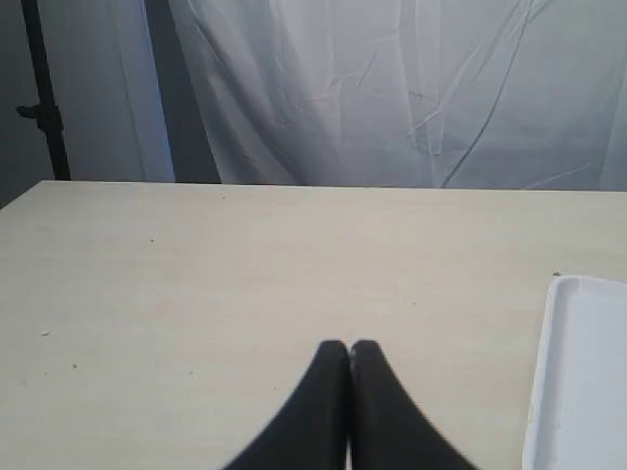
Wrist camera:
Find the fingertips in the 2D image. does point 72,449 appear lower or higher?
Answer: Lower
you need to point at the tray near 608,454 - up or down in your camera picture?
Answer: Down
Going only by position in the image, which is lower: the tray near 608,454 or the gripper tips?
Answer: The tray near 608,454
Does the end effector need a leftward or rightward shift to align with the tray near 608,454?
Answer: Right
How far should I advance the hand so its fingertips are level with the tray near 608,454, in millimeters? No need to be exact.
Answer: 162 millimetres
